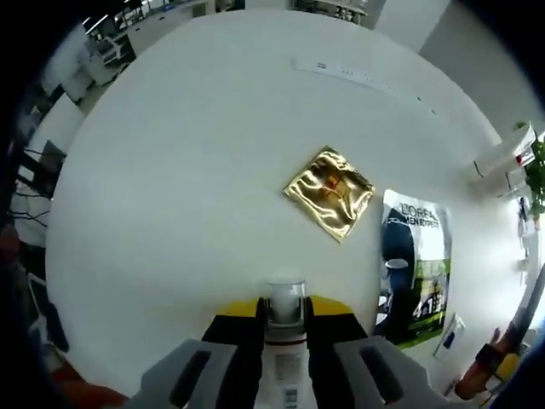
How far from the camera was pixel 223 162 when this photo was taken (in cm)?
16.6

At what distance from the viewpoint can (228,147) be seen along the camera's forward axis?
0.170m

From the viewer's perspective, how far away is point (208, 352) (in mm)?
51

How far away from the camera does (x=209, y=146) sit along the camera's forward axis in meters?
0.169

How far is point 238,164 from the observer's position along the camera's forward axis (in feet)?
0.545
